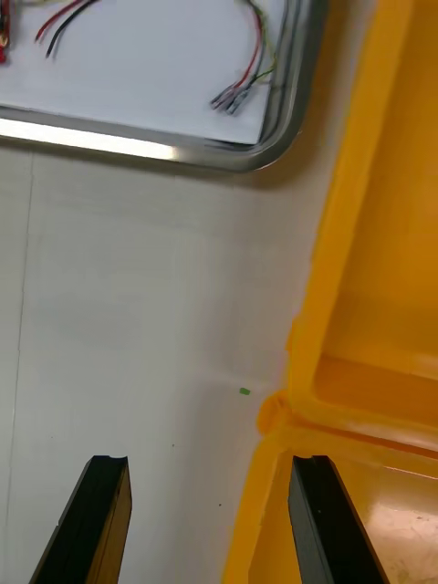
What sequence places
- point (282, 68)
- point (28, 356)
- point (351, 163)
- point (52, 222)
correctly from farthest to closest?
point (28, 356)
point (52, 222)
point (282, 68)
point (351, 163)

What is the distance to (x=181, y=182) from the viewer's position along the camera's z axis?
0.256 meters

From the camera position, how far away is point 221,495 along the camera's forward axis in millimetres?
305

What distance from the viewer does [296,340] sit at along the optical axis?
20.1cm

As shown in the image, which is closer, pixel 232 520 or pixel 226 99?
pixel 226 99

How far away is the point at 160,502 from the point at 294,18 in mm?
380

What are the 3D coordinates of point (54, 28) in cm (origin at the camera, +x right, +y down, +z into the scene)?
(-10.8, -18.1, 24.6)

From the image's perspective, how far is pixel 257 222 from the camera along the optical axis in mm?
256

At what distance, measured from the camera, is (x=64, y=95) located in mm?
254

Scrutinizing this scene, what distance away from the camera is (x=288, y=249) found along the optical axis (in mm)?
257

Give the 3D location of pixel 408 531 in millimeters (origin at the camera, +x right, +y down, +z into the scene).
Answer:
(159, 193, 287)

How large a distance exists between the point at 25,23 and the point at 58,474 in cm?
35.9

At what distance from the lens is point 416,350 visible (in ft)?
0.845

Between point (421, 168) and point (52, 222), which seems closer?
point (421, 168)

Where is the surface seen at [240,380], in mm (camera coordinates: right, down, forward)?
(23, 69, 281)

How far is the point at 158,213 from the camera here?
10.34 inches

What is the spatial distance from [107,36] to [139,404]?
27.1 cm

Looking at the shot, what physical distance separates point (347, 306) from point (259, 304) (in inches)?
2.46

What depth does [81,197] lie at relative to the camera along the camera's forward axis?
10.52 inches

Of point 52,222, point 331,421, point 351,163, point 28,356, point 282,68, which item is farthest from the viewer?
point 28,356

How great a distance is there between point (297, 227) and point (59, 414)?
248 millimetres

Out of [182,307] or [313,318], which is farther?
[182,307]

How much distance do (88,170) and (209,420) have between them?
21.4 cm
